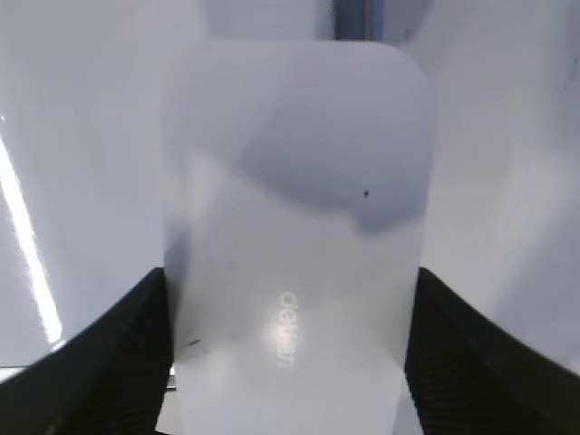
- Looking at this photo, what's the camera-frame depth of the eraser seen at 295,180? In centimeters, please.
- About 9.9 centimeters.
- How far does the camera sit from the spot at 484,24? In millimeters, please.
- About 179 millimeters.
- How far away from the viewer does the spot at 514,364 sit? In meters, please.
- About 0.074 meters.
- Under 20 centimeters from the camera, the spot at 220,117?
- Yep.
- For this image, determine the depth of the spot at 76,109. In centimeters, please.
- About 18.5 centimeters.
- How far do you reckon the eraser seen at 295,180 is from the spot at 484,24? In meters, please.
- About 0.128 meters.
